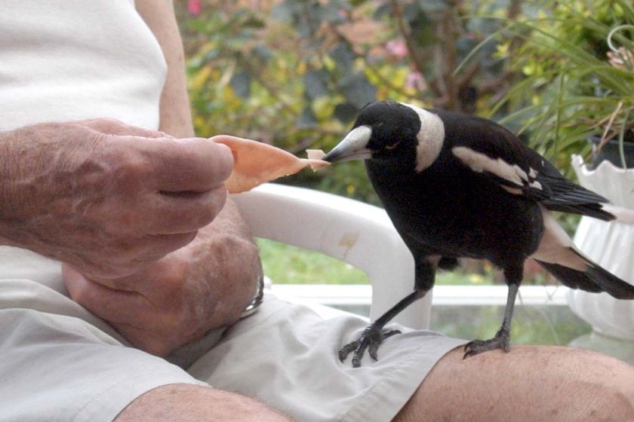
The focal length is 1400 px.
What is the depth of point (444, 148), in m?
1.054
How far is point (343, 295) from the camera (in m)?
1.359
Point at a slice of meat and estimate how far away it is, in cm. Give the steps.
Position in the image: (260, 162)
Edge pixels: (210, 138), (327, 165)
Size in the image = sqrt((327 - 210)**2 + (165 - 138)**2) = 120 px
Real size ~ 8.2 cm
Depth = focal length * real size / size in the image = 1400 * 8.2 / 120 = 95.7 cm
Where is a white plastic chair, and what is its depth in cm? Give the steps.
Position in the image: (340, 240)
Edge pixels: (256, 188), (431, 296)
Size in the image = sqrt((431 - 256)**2 + (296 - 188)**2) = 206 px
Real size ~ 17.3 cm
Depth = focal length * real size / size in the image = 1400 * 17.3 / 206 = 117.6 cm
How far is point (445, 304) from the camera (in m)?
1.341
